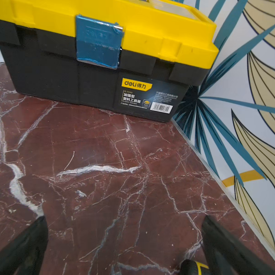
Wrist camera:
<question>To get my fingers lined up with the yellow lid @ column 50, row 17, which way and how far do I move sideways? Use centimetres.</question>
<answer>10.3 cm to the left or so.</answer>
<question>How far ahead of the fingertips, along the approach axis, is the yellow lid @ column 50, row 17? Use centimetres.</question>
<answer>About 19.2 cm.</answer>
